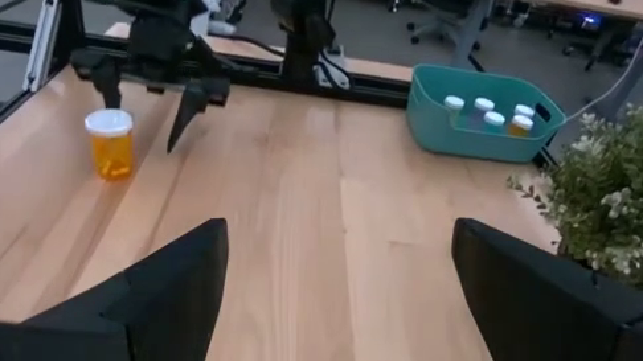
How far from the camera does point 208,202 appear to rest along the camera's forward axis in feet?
1.49

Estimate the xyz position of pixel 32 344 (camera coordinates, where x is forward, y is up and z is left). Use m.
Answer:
(0.040, -0.016, 0.028)

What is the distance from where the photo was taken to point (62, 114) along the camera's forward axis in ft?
1.74

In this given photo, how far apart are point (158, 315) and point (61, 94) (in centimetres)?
61.8

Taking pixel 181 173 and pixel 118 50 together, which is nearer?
pixel 181 173

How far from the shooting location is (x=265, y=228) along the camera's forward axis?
44.1 centimetres

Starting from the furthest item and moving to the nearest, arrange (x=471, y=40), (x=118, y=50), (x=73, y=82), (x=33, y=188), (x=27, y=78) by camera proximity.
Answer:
(x=471, y=40) → (x=118, y=50) → (x=73, y=82) → (x=27, y=78) → (x=33, y=188)

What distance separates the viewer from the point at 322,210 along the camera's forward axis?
47.8cm

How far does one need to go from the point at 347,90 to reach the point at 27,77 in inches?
18.38

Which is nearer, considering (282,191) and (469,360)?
(469,360)

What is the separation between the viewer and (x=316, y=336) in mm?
357

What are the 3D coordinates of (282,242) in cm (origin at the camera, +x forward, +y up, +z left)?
(43.1, -6.2, 4.0)

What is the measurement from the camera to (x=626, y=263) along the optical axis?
0.30m

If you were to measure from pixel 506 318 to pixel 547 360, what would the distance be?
0.040 ft

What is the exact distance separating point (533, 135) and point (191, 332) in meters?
0.65

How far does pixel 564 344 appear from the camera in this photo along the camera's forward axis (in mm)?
72

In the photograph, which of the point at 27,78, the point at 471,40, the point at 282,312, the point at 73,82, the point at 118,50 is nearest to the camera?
the point at 282,312

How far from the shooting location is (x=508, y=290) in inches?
3.36

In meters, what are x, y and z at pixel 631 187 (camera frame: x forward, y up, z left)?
(0.313, -0.004, -0.218)

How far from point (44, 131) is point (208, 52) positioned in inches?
10.25

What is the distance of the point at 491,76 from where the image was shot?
2.214ft

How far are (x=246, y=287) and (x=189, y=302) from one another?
12.29 inches

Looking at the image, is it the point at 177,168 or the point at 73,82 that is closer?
the point at 177,168
